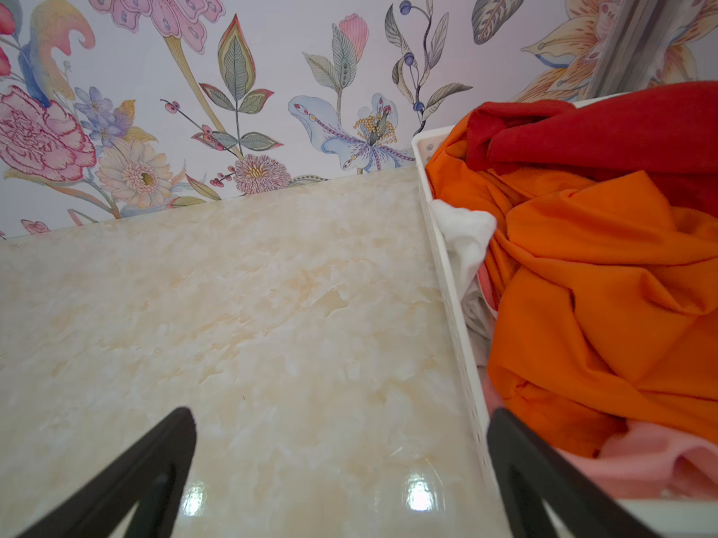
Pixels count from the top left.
depth reading for the basket wall at (x=453, y=298): 24.0 centimeters
pixel (x=618, y=114) or pixel (x=571, y=360) farther away: pixel (x=618, y=114)
real distance the basket wall at (x=453, y=298) to pixel (x=554, y=223): 10.4 centimeters
sensor-to-pixel (x=554, y=223) distance: 25.5 centimeters
range pixel (x=618, y=114) to pixel (x=325, y=135): 31.2 centimeters
